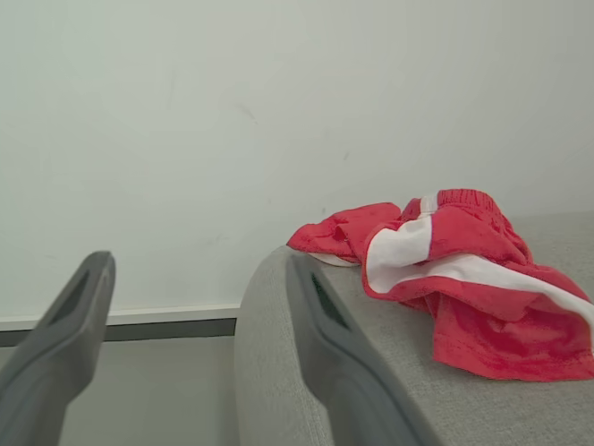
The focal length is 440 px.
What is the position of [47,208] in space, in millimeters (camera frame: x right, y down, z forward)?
(-417, -27, 671)

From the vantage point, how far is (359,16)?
2.128 ft

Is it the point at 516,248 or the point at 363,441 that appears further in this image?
the point at 516,248

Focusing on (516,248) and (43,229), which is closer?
(516,248)

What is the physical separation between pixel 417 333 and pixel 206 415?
466mm

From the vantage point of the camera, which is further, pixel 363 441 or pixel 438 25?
pixel 438 25

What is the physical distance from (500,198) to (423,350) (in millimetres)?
571

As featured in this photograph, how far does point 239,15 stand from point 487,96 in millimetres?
400

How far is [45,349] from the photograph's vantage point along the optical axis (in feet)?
0.232

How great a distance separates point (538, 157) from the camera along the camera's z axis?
803 millimetres

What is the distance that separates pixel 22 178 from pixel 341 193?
1.736 ft

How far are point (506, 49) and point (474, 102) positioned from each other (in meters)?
0.082

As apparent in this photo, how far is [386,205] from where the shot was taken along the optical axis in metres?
0.463

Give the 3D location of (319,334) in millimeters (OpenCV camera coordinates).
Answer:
(4, 22, 89)

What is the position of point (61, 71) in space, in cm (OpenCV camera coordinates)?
(-34.3, -22.5, 59.1)

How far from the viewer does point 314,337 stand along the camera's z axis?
8.9 cm

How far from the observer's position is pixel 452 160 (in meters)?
0.776

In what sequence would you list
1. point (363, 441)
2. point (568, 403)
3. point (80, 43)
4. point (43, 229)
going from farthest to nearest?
1. point (43, 229)
2. point (80, 43)
3. point (568, 403)
4. point (363, 441)

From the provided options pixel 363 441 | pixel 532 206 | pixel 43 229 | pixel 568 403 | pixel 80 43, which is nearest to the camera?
pixel 363 441

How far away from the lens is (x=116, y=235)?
71.8 cm

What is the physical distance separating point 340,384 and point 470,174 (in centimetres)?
77.2

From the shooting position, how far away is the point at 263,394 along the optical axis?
1.200ft

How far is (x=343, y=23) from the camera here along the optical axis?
0.648m
